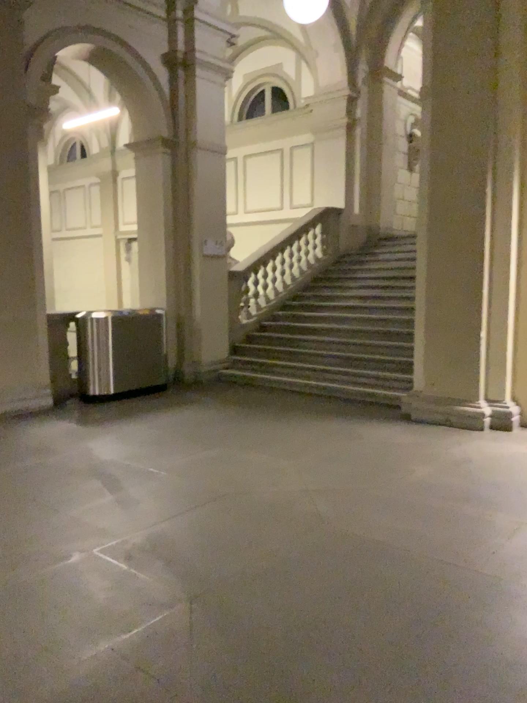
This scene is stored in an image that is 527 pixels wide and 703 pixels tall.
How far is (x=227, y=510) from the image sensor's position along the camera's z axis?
347 cm

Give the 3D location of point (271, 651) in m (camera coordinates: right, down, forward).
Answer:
(0.03, 1.13, 2.16)

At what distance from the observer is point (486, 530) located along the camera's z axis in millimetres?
3189

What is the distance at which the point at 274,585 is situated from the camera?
262 cm

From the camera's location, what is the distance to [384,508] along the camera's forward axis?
138 inches

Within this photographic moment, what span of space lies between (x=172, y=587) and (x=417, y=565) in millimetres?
1154

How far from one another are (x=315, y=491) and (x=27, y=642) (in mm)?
1996

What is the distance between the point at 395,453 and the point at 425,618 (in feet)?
7.34

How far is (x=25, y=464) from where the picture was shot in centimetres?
434

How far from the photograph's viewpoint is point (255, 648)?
218 cm

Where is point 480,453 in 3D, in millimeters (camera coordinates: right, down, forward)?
(1682, 843, 4520)

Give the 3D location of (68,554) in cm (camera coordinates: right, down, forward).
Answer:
(-97, 105, 292)

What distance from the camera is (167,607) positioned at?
2.45 m

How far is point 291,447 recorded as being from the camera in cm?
471

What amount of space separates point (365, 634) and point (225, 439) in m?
2.78

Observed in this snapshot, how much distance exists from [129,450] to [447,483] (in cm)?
241

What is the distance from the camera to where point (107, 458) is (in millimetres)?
4449
